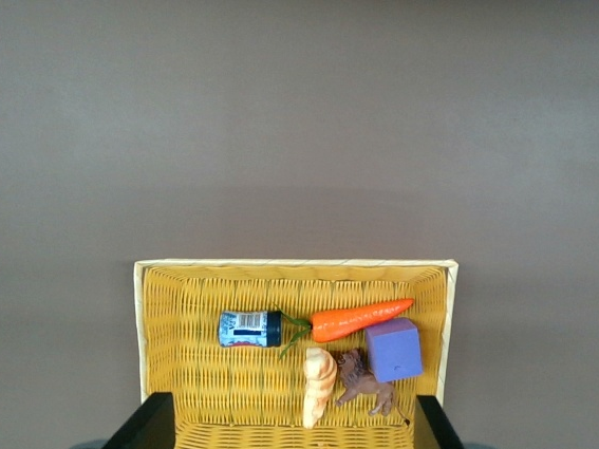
Tell me how much farther the gripper must advance to line up with the purple block.
About 13.3 inches
the yellow basket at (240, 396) or the carrot at (331, 324) closer to fingers
The carrot
By how much, and which way, is the purple block off to the side of the gripper?
3.8 inches to the right
